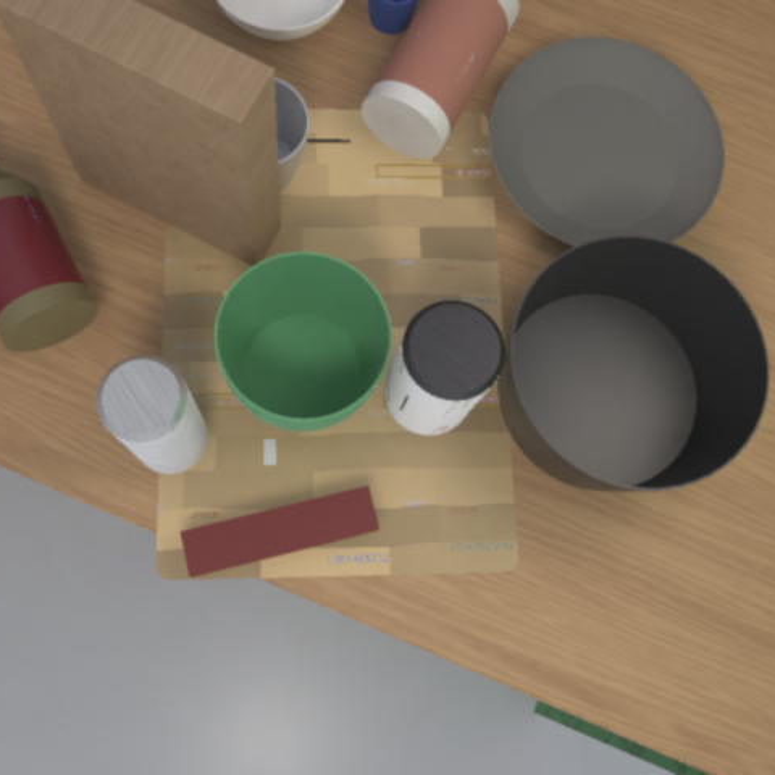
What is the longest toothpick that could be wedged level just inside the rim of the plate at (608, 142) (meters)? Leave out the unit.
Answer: 0.19
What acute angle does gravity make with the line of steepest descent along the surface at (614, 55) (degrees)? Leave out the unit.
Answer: 53
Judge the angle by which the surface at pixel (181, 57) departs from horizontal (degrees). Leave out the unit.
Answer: 0
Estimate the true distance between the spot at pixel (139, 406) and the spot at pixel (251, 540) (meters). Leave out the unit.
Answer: 0.15
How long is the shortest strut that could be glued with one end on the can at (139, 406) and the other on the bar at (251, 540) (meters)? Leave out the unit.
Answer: 0.04
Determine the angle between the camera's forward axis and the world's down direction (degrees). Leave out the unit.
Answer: 15
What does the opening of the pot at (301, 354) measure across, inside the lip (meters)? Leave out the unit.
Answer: 0.11
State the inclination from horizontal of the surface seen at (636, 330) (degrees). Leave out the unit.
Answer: 0
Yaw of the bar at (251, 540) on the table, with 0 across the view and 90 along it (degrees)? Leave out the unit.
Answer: 15
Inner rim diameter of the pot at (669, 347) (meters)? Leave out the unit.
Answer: 0.17
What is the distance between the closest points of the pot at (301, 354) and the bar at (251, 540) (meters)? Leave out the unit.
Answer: 0.05
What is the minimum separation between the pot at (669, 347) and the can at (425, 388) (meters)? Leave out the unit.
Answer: 0.01
